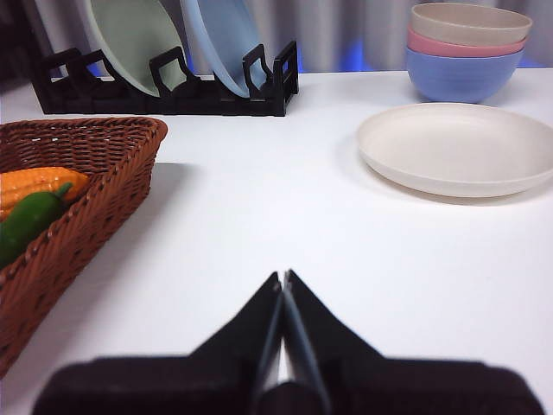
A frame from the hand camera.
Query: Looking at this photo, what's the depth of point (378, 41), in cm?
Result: 69.3
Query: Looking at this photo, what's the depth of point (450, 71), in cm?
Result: 48.3
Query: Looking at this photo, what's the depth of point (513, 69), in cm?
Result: 48.9
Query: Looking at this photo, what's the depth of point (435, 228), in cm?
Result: 31.9
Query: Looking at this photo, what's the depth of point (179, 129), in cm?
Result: 54.3
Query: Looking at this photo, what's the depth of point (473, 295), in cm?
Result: 25.9
